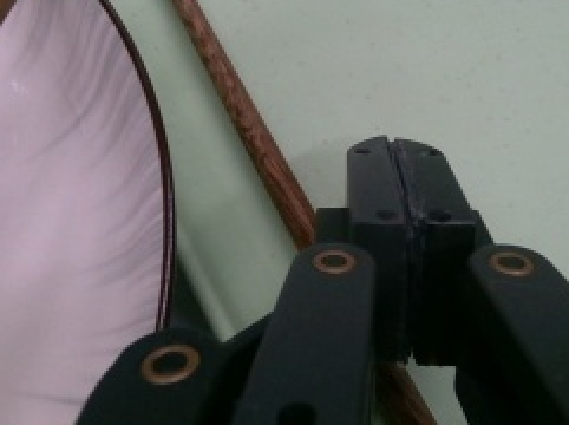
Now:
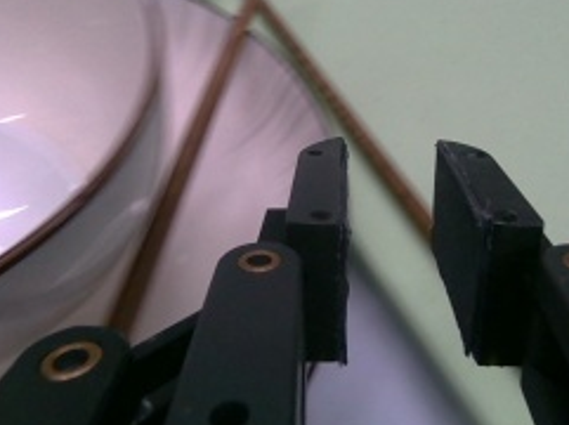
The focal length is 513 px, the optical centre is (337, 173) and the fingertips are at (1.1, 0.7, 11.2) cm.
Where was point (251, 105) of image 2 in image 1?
[68, 83]
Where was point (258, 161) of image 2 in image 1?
[75, 179]
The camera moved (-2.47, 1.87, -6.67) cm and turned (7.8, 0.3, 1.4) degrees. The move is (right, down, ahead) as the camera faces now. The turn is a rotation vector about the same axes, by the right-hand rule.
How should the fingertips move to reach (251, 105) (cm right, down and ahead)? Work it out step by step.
Match in image 1: (68, 83)
Lens distortion: small
With the camera's turn undone = (68, 83) rotated by (-7.8, -0.3, -1.4) degrees = (67, 160)
Parallax in x = 67 - 251 = -184 px
Pixels from centre = 67 - 337 = -270 px
Depth = (focal length * move right - pixels from centre * move ahead) / parallax = (513 * (-2.47) - (-270) * (-6.67)) / (-184) = (-1267.11 - 1800.9) / (-184) = -3068.01 / (-184) = 16.7 cm
Right of the camera = (x - centre x) * depth / focal length = (251 - 337) * 16.7 / 513 = -2.8 cm
Down from the camera = (y - centre y) * depth / focal length = (105 - 173) * 16.7 / 513 = -2.2 cm
Offset = (right, down, depth) - fingertips = (-2.8, -2.2, 16.7) - (1.1, 0.7, 11.2) = (-3.9, -2.9, 5.5) cm
Would the fingertips close on that exact spot? no
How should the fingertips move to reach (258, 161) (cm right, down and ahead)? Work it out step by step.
Match in image 1: (75, 179)
Lens distortion: small
With the camera's turn undone = (75, 179) rotated by (-7.8, -0.3, -1.4) degrees = (70, 256)
Parallax in x = 70 - 258 = -188 px
Pixels from centre = 70 - 337 = -267 px
Depth = (focal length * move right - pixels from centre * move ahead) / parallax = (513 * (-2.47) - (-267) * (-6.67)) / (-188) = (-1267.11 - 1780.89) / (-188) = -3048 / (-188) = 16.2 cm
Right of the camera = (x - centre x) * depth / focal length = (258 - 337) * 16.2 / 513 = -2.5 cm
Down from the camera = (y - centre y) * depth / focal length = (161 - 173) * 16.2 / 513 = -0.4 cm
Offset = (right, down, depth) - fingertips = (-2.5, -0.4, 16.2) - (1.1, 0.7, 11.2) = (-3.6, -1.1, 5.0) cm
Would the fingertips close on that exact spot? no
